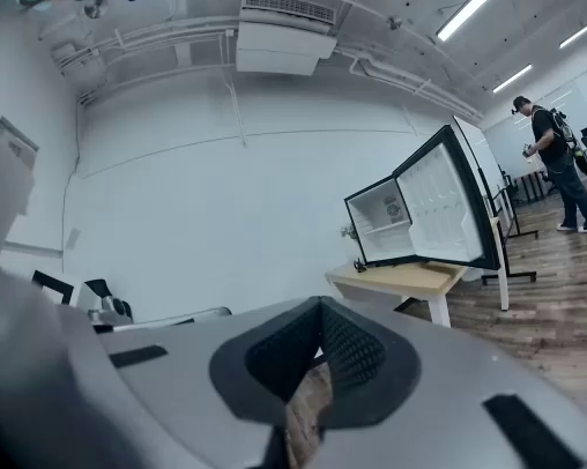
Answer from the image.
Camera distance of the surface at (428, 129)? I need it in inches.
88.3 inches
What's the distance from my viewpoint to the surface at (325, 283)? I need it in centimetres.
149.9 centimetres
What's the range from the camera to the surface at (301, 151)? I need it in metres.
1.598 metres
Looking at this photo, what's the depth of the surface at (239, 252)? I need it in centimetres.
139.3 centimetres
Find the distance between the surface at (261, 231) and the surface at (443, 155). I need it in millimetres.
1303 millimetres
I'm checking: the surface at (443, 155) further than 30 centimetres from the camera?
Yes
